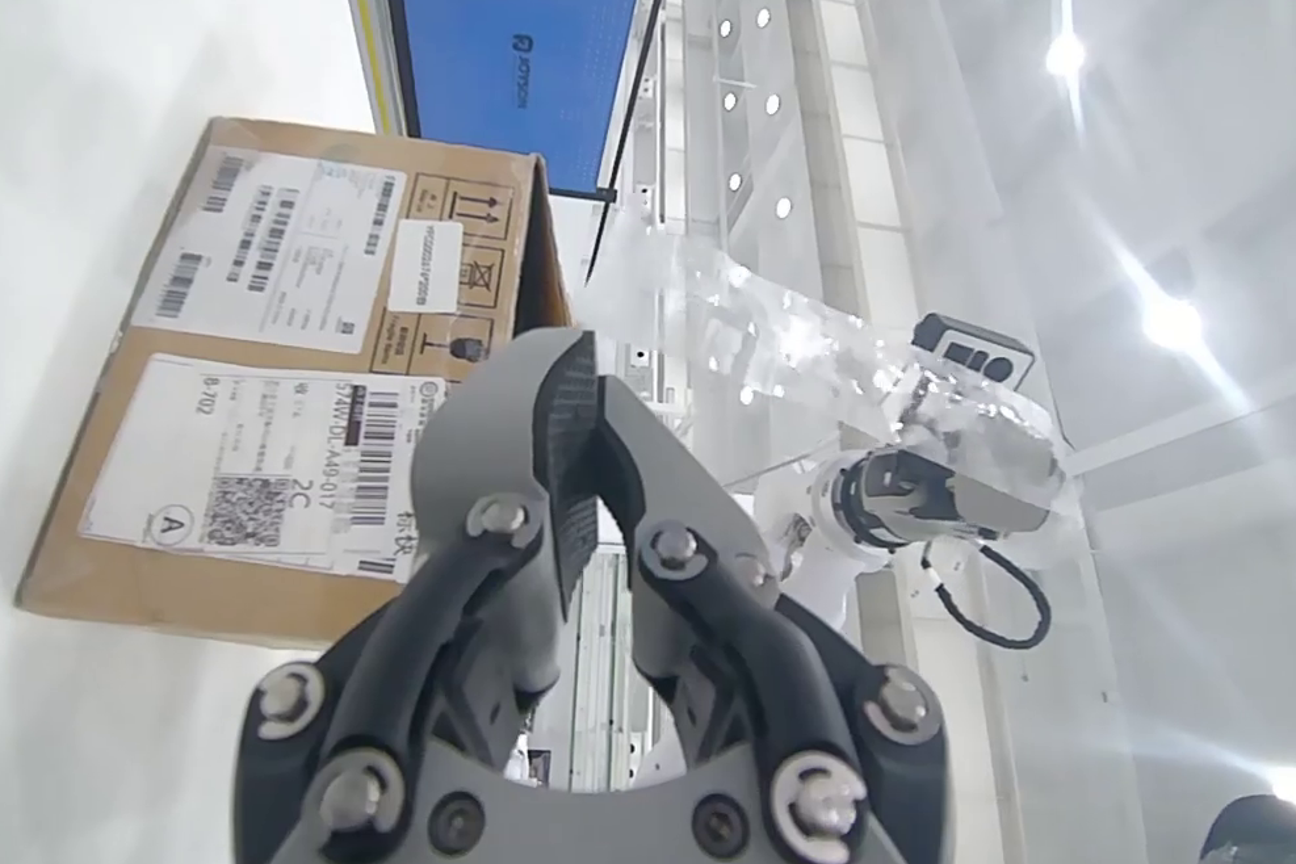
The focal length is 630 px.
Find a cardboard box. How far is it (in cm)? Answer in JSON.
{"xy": [324, 282], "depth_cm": 27.8}
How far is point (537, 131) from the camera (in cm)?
304.2
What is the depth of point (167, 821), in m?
0.326
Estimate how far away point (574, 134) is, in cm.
304.8
